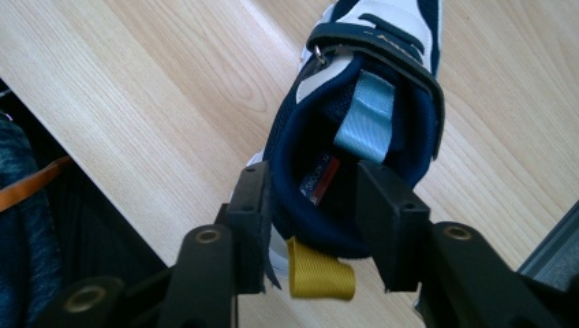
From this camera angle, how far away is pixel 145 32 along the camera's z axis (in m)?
0.208

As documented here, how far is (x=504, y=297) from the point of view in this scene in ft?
0.163

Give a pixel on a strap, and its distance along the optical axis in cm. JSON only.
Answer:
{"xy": [383, 51], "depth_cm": 12.7}

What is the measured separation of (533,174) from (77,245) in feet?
1.298

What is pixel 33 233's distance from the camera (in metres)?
0.251

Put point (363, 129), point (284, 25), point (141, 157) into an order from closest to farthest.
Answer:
point (363, 129)
point (141, 157)
point (284, 25)

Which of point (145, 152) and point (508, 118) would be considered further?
point (508, 118)

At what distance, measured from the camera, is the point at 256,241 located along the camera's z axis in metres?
0.072

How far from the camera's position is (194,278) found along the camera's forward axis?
0.055 m

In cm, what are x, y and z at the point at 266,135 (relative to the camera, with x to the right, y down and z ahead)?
(-1.6, -2.0, 21.2)

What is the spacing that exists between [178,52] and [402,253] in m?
0.201

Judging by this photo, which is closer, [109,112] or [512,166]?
[109,112]

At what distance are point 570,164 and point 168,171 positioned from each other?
1.045 feet

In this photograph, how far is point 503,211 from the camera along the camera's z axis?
23.3 cm

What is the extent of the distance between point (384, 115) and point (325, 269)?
0.072 meters

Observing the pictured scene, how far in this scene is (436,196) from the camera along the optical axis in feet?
0.742

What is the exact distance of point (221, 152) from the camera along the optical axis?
0.208m

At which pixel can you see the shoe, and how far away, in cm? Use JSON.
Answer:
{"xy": [355, 130], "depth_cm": 12.4}

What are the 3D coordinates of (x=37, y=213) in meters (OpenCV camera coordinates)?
(-0.216, 0.043, 0.253)
